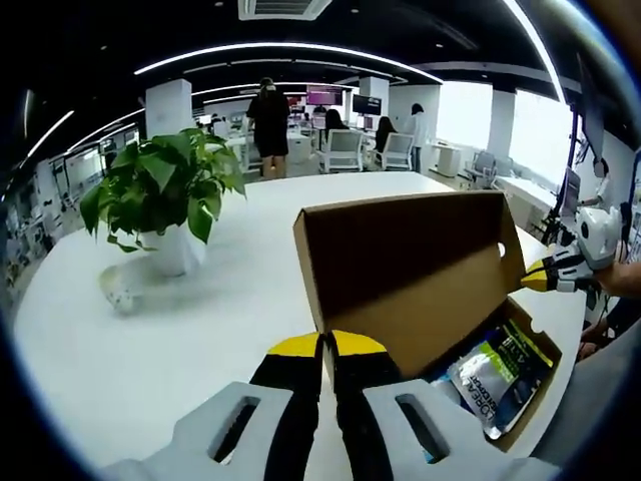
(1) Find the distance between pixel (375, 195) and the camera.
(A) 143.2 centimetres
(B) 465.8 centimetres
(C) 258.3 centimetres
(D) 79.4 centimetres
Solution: D
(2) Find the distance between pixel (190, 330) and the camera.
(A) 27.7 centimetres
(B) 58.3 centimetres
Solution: A
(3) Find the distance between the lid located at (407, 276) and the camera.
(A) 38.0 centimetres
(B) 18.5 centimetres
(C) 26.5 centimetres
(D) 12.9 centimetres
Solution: B
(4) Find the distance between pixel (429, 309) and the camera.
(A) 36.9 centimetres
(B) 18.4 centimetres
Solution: B
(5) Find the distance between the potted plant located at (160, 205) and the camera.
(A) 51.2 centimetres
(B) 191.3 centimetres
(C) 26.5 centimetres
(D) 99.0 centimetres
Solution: C
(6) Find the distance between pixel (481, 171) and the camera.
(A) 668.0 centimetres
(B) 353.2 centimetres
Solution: B
